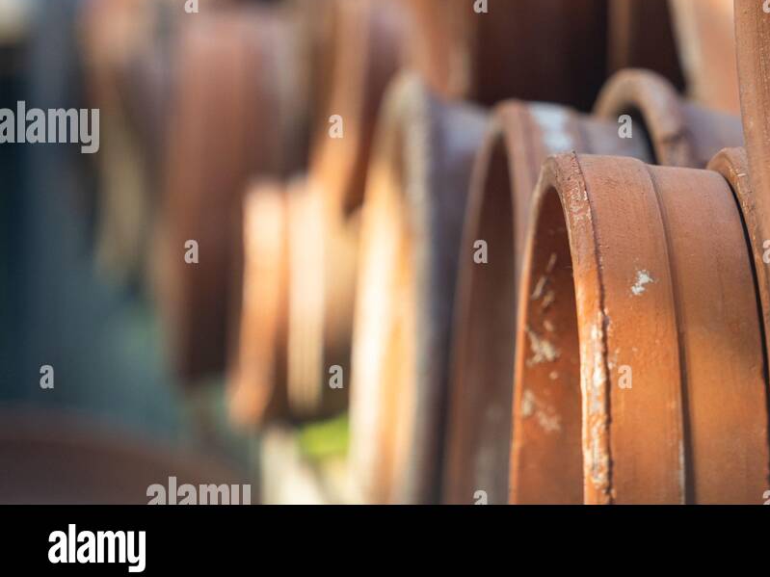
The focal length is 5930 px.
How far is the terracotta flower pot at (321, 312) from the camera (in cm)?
254.6
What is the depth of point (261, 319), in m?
2.574
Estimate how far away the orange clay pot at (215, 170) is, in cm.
269.0
